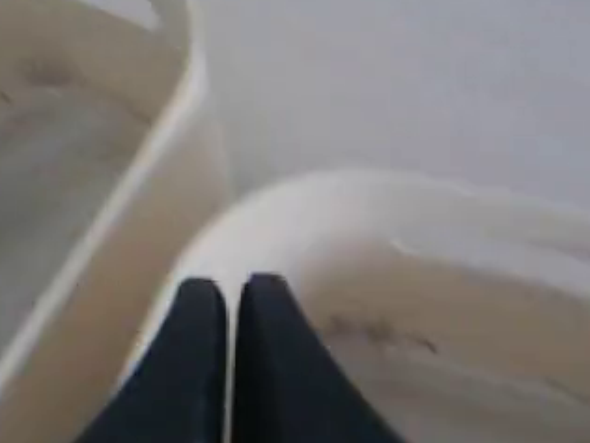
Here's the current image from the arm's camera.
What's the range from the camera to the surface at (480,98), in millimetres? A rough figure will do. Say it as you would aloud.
four hundred thirty-five millimetres
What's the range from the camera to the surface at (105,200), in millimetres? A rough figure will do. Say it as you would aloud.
four hundred thirty-four millimetres
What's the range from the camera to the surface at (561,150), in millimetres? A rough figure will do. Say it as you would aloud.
four hundred nineteen millimetres
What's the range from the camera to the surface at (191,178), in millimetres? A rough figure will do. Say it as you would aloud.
three hundred twenty-eight millimetres
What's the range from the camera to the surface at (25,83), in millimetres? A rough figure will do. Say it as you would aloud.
four hundred fifty-five millimetres
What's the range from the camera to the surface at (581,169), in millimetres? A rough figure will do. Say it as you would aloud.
four hundred fifteen millimetres
